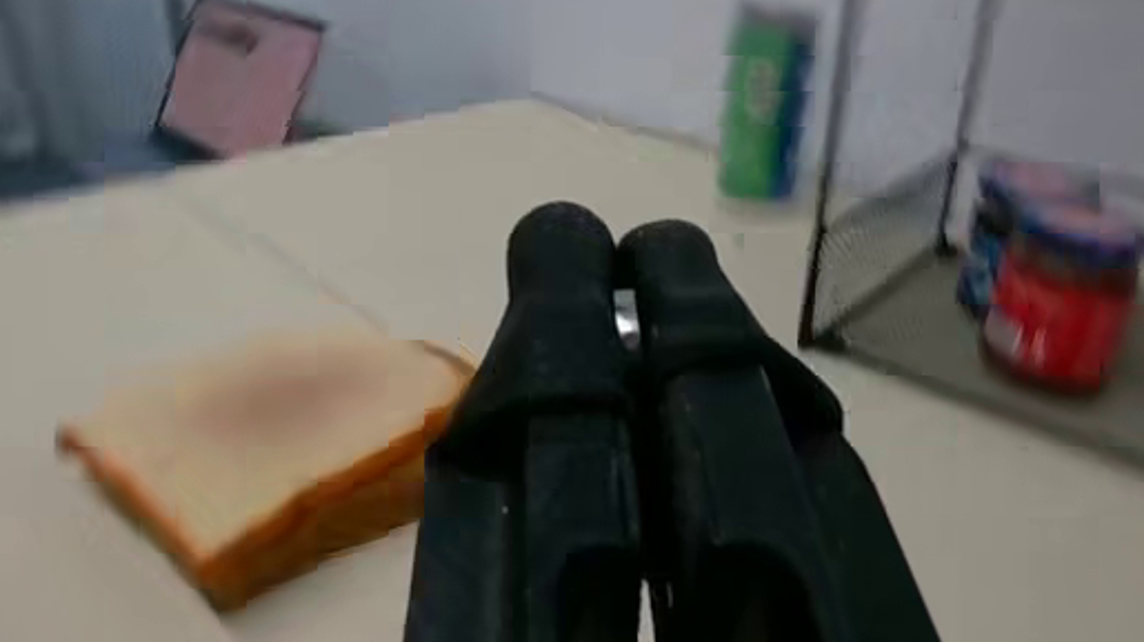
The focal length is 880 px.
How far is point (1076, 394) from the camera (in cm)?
38.3
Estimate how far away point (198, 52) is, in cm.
112.7
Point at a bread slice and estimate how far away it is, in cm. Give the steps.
Pixel: (261, 458)
Edges: (135, 520), (459, 358)
Size in pixels = sqrt((459 - 135)^2 + (520 - 358)^2) = 362 px
Physical size ≈ 13.6 cm
Distance = focal length * physical size / size in pixels = 880 * 13.6 / 362 = 33.1 cm
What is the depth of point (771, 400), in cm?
6.7
